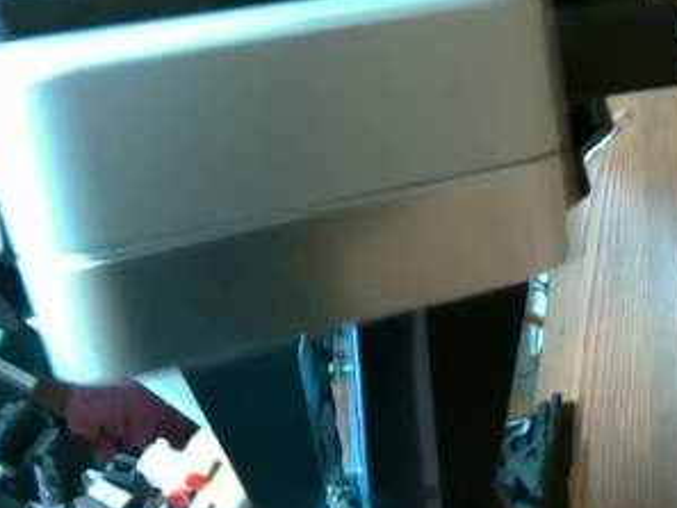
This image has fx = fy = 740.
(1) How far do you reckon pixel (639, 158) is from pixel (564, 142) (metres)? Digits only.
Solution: 0.755
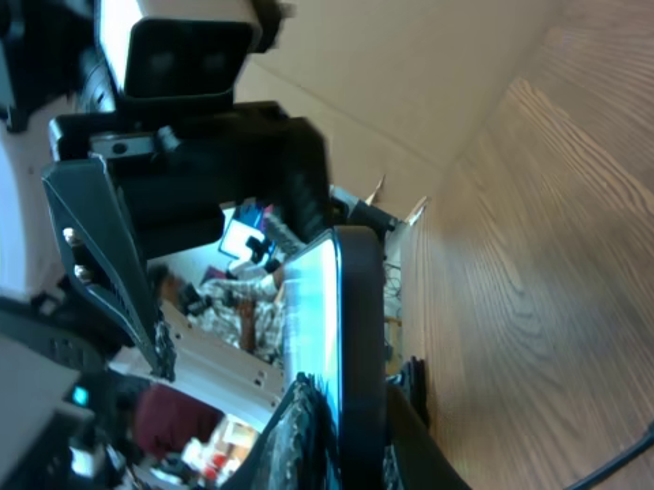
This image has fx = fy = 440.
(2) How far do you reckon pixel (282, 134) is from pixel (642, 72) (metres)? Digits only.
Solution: 0.456
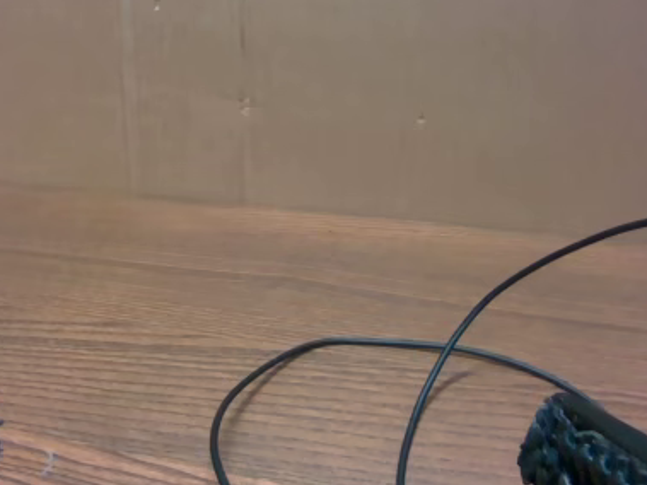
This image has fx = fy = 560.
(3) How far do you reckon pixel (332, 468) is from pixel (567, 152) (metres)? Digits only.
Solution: 0.419
